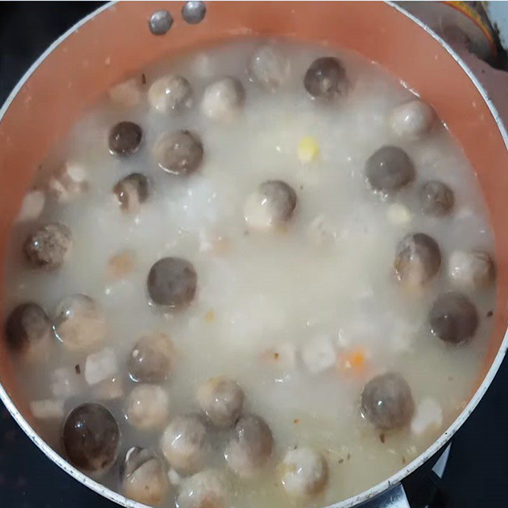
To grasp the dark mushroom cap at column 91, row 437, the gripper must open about 0.029 meters.
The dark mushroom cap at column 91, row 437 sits 0.579 meters from the camera.
